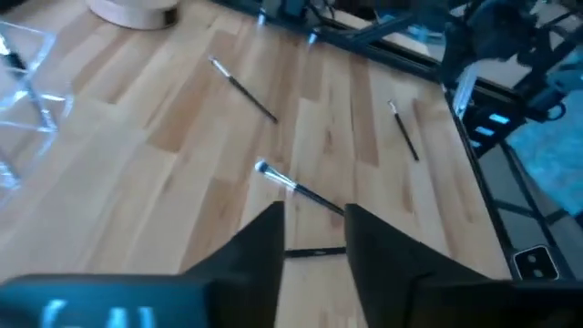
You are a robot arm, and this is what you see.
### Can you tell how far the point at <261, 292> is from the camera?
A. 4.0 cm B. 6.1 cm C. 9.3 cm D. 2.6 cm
B

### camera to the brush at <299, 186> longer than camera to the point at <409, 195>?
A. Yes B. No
B

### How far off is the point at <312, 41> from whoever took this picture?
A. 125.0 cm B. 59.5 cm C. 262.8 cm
B

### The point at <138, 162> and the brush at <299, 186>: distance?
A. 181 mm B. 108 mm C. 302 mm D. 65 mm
A

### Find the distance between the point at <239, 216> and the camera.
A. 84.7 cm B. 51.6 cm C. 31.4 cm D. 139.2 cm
C

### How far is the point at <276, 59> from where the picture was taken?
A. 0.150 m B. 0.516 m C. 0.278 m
B

